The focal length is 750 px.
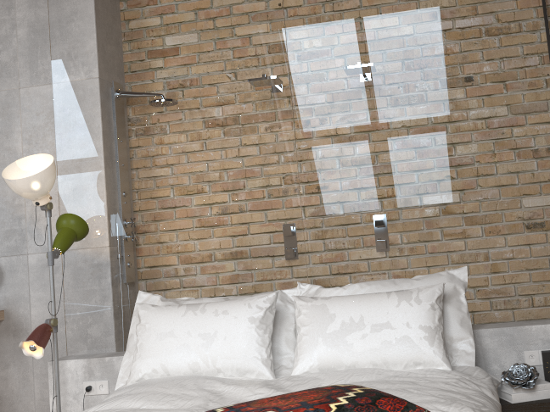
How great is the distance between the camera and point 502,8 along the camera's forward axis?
390cm

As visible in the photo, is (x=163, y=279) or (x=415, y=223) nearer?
(x=415, y=223)

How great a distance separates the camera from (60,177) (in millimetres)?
4419

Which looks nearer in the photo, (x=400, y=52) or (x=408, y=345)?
(x=408, y=345)

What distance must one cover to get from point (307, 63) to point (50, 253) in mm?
1699

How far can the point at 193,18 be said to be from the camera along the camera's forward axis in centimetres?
428

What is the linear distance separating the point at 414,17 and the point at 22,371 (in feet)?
11.1

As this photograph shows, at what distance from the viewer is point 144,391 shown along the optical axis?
10.9 feet

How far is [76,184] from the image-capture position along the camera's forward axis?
440 cm

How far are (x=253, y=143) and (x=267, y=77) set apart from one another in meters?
0.38

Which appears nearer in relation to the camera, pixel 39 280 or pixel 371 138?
pixel 371 138

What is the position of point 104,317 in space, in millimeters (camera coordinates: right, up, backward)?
(-949, -621, -4323)

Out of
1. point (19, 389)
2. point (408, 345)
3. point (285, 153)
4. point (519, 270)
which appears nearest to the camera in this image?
point (408, 345)

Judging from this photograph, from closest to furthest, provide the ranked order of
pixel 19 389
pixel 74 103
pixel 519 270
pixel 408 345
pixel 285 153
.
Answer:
pixel 408 345
pixel 519 270
pixel 285 153
pixel 74 103
pixel 19 389

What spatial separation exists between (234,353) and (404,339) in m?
0.77

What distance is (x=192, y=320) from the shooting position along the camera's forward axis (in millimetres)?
3622

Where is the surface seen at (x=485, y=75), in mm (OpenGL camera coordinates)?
(1113, 694, -3902)

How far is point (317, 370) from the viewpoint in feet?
11.2

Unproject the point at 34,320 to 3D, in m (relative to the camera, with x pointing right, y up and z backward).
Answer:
(-1.58, -0.75, -5.11)

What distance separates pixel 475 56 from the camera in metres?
3.92

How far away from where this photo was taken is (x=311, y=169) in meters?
4.09

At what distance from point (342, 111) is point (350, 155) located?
0.81 ft

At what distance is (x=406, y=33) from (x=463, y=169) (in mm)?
804
